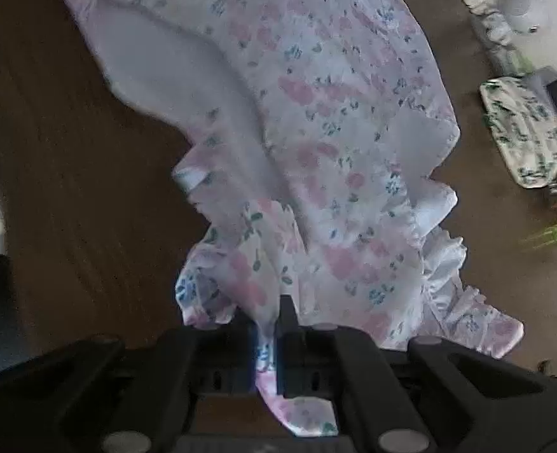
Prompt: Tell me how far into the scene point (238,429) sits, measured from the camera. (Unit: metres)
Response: Depth: 0.213 metres.

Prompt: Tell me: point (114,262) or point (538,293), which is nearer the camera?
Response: point (114,262)

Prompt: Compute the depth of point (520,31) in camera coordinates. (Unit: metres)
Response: About 0.689 metres.

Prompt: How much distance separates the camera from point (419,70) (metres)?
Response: Its depth is about 0.412 metres.

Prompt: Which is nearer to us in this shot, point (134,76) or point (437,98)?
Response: Point (134,76), by the look of it.

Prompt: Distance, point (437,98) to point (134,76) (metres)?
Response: I'd say 0.286 metres.

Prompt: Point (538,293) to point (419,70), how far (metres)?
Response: It comes to 0.314 metres.

